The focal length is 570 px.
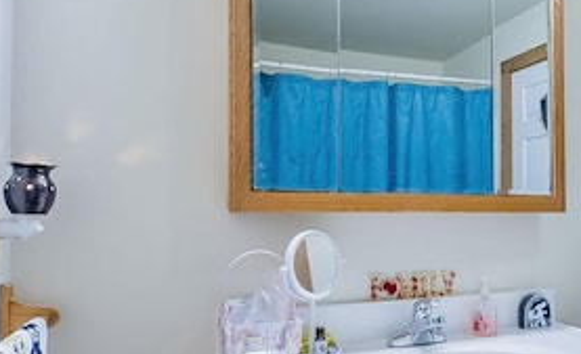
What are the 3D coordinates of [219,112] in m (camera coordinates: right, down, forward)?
(-0.15, -0.15, 1.43)

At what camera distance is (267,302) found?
4.34ft

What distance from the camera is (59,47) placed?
4.51 feet

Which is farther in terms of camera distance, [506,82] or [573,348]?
[506,82]

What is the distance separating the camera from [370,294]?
146 cm

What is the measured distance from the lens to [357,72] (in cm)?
147

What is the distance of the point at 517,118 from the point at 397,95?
0.38 m

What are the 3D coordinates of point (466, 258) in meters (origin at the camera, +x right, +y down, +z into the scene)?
(0.50, 0.23, 1.53)

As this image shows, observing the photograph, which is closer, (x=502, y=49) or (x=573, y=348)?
(x=573, y=348)

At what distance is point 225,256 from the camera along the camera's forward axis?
1401 millimetres

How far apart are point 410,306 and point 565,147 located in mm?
685

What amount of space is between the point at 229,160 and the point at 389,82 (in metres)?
0.46

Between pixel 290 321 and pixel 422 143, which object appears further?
pixel 422 143

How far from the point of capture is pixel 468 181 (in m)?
1.51

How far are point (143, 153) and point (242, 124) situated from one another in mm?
226

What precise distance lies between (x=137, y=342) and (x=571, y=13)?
5.02 ft

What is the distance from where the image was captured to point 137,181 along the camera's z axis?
1375 millimetres

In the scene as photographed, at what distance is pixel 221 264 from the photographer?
4.59 ft

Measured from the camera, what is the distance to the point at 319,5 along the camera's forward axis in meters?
1.46

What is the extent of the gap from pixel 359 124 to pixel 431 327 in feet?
1.82

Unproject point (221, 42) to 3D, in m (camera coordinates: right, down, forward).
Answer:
(-0.15, -0.32, 1.44)
